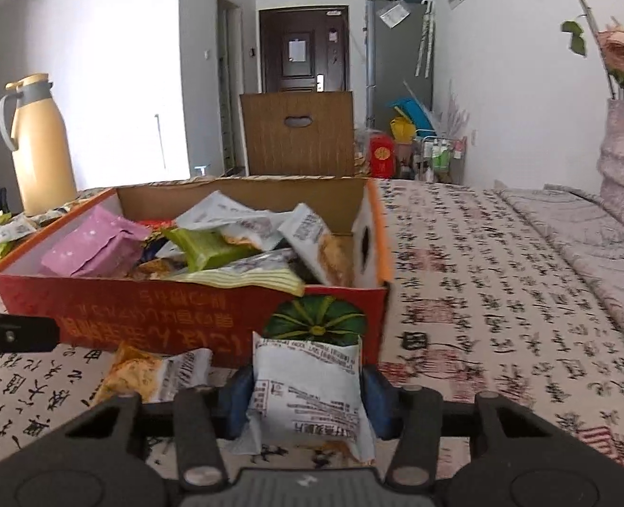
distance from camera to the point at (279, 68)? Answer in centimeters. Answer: Approximately 428.3 centimeters
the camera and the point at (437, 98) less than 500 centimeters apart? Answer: Yes
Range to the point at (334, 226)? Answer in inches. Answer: Approximately 16.1 inches
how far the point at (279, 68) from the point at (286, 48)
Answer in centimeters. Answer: Approximately 29.5 centimeters
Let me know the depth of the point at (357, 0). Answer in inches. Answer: Approximately 145.5 inches
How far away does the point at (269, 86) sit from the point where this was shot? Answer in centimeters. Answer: Approximately 438.7 centimeters
